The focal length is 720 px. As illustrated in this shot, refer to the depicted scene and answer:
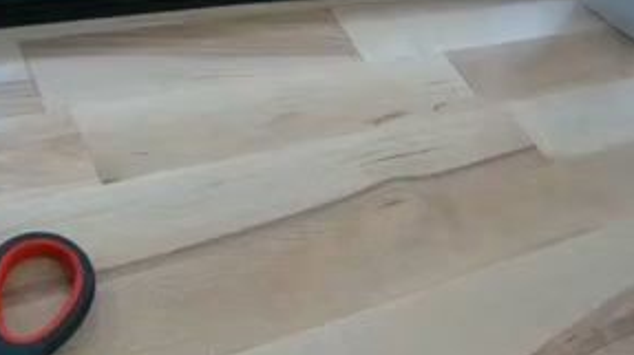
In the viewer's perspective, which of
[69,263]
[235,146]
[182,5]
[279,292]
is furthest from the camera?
[182,5]

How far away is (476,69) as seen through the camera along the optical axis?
432 mm

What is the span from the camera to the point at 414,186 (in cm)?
35.2

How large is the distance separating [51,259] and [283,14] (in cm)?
20.3

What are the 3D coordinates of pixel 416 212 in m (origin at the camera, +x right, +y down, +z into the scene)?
(0.046, 0.017, 0.341)

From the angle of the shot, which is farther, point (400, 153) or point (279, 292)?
point (400, 153)

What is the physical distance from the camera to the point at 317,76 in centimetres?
37.9

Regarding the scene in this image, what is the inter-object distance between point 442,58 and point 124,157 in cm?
20.6

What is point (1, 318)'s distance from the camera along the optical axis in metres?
0.229

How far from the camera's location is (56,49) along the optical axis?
1.074ft

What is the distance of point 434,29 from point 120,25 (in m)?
0.188

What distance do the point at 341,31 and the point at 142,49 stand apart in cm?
11.6

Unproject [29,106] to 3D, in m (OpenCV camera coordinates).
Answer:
(-0.123, -0.030, 0.302)

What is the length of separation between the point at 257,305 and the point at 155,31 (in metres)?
0.156

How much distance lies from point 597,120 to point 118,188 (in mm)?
291

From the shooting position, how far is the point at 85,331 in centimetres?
24.6

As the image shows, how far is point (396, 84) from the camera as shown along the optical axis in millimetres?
397

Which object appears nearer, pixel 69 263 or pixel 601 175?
pixel 69 263

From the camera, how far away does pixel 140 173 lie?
0.300 metres

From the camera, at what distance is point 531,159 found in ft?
1.301

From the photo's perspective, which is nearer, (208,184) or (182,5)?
(208,184)

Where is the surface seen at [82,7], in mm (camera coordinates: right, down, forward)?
(-112, -80, 345)

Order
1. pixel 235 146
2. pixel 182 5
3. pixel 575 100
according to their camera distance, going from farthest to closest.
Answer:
pixel 575 100, pixel 182 5, pixel 235 146
